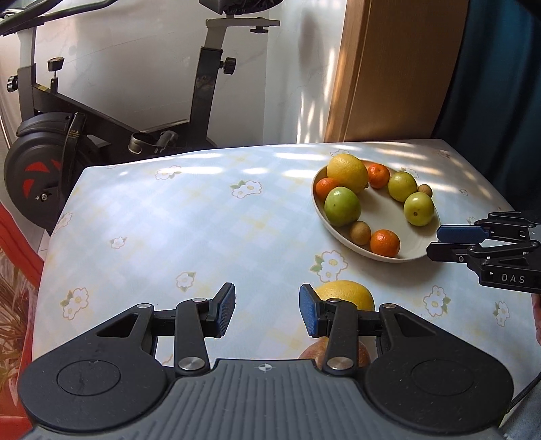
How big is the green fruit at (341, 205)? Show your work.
Actual span ≈ 4.5 cm
Endpoints: (334, 189), (349, 223)
Span in the image = √((349 - 334)² + (223 - 189)²) = 37 px
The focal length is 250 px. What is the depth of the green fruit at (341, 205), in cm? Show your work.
Depth = focal length · actual span / span in the image = 250 · 4.5 / 37 = 30.4 cm
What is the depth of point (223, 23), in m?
0.494
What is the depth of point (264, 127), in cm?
107.6
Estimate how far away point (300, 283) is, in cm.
26.6
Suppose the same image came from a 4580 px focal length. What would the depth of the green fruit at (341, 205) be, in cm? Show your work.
Depth = focal length · actual span / span in the image = 4580 · 4.5 / 37 = 557.0 cm
